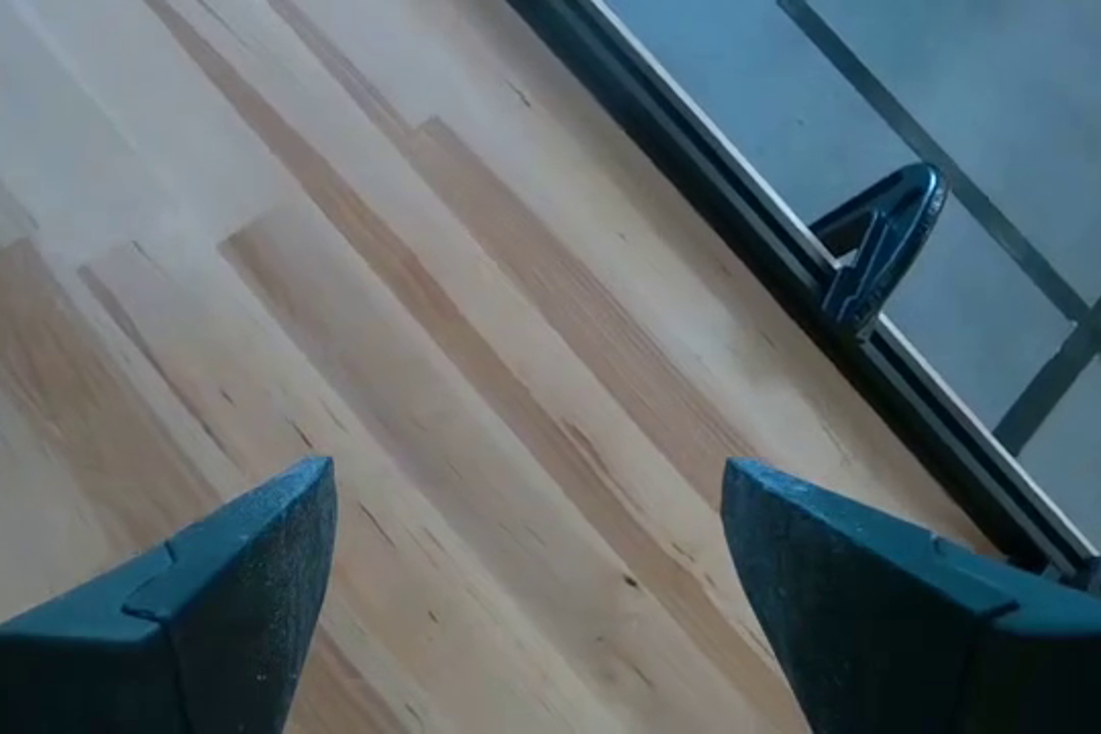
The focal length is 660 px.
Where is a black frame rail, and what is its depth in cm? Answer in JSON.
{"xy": [942, 435], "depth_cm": 29.2}
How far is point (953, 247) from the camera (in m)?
1.491
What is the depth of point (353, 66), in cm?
29.5
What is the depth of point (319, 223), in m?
0.274
